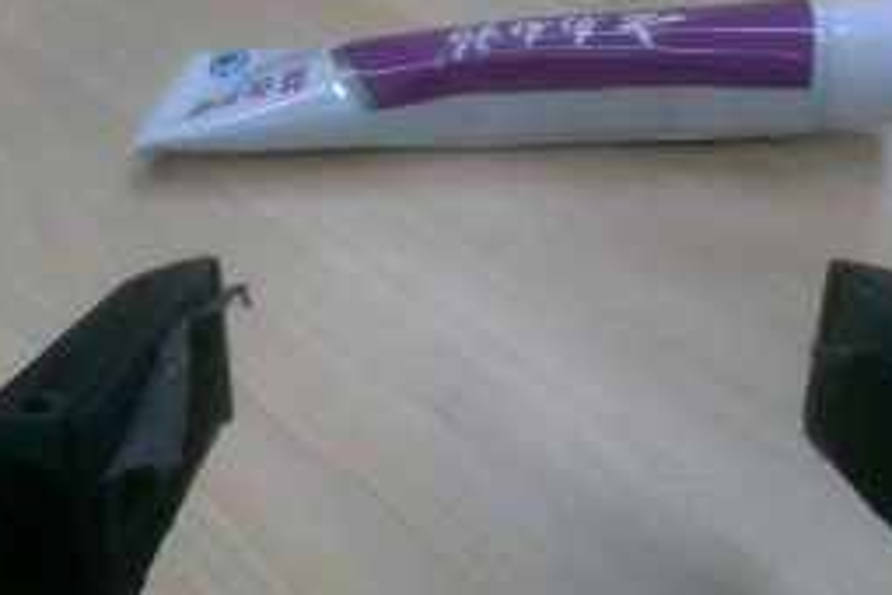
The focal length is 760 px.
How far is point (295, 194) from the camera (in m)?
0.20
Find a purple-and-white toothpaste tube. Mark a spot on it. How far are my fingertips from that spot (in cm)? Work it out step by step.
Where the fingertips would meet: at (506, 289), depth ≈ 11.2 cm
Purple-and-white toothpaste tube: at (778, 64), depth ≈ 16.2 cm
Forward = object depth - fingertip depth = 16.2 - 11.2 = 5.0 cm
Right of the fingertips ≈ 6.2 cm
Down from the fingertips ≈ -4.5 cm
Distance = sqrt(forward^2 + right^2 + down^2) = sqrt(5.0^2 + 6.2^2 + (-4.5)^2) = 9.1 cm
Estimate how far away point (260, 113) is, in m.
0.20
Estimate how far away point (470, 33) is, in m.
0.18
